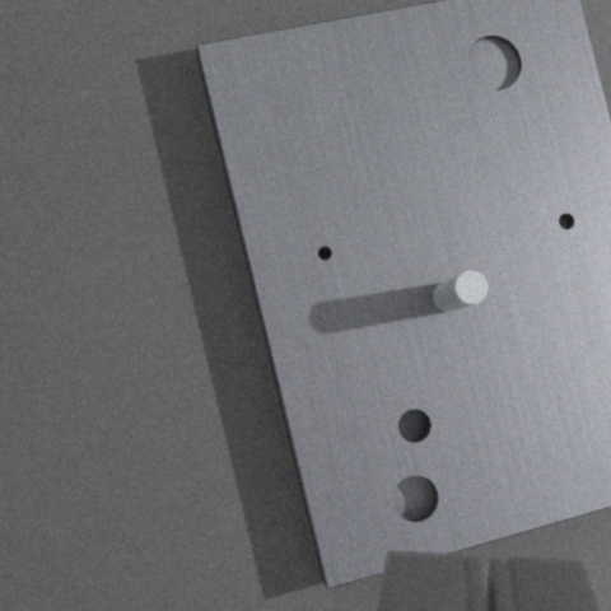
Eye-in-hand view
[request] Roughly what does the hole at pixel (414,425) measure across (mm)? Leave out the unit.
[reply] 10
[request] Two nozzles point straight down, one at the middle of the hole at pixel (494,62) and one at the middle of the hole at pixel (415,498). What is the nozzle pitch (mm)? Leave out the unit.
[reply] 129
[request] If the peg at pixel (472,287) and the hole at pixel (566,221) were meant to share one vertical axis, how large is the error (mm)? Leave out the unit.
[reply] 43
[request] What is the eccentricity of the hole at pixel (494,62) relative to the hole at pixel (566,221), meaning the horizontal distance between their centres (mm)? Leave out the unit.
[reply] 52
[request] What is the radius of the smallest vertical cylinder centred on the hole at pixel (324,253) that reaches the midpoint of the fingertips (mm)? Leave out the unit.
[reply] 62
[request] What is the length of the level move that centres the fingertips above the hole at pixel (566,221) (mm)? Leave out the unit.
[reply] 103
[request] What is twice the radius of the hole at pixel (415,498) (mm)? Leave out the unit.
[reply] 13
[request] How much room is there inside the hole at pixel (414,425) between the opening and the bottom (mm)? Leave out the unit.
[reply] 12
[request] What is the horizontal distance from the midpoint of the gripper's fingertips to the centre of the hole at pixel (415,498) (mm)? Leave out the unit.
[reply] 28
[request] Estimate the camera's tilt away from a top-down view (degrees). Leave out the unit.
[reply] 7
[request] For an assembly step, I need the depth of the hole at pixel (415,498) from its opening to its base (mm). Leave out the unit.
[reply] 7
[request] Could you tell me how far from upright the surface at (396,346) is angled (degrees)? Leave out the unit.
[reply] 90
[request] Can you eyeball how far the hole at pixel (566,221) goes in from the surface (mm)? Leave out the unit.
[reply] 7
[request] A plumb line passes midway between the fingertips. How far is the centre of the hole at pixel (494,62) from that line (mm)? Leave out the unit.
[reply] 130
